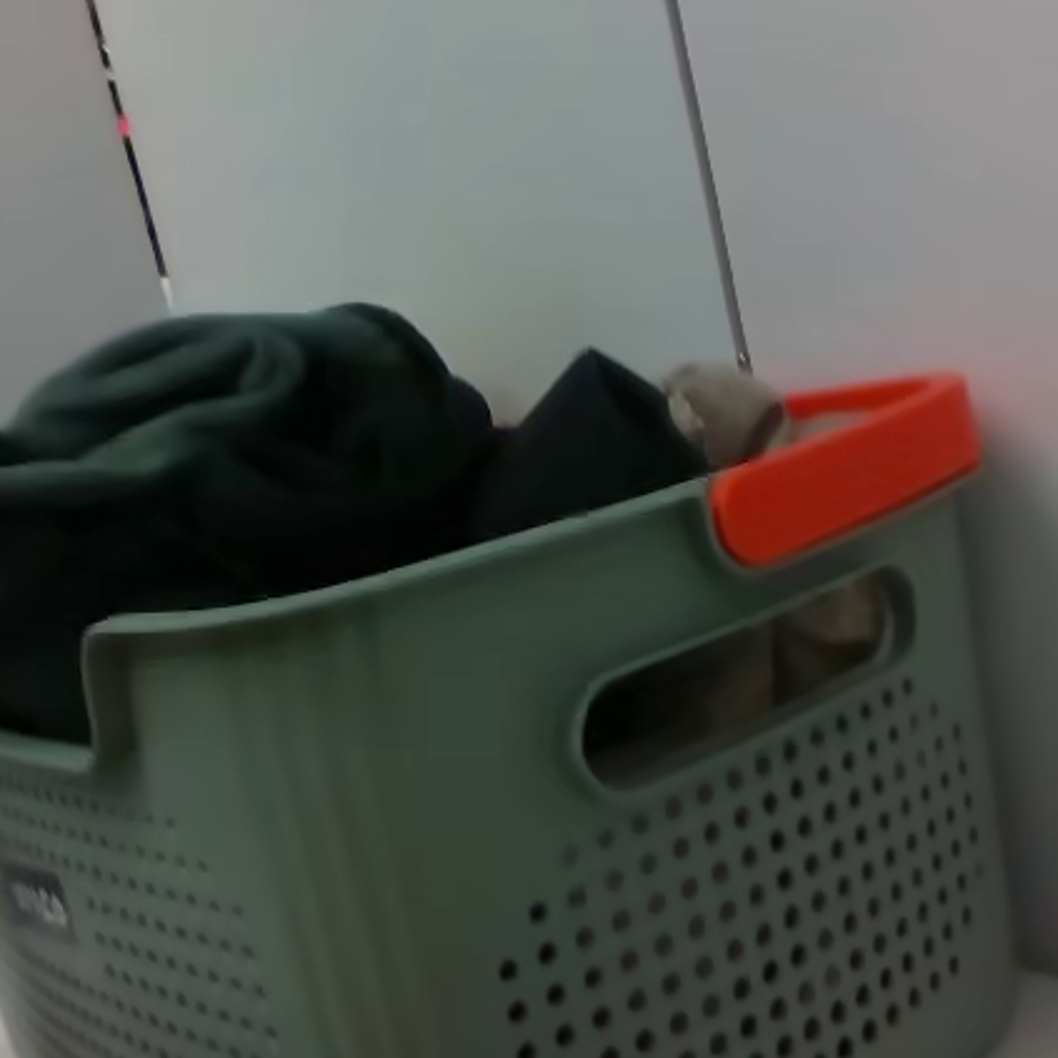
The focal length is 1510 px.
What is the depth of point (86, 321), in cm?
81.0
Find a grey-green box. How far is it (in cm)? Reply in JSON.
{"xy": [629, 906], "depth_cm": 37.8}
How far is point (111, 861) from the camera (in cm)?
40.1
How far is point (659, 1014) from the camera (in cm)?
38.6
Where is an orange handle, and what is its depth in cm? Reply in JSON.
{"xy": [851, 456], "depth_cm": 40.3}
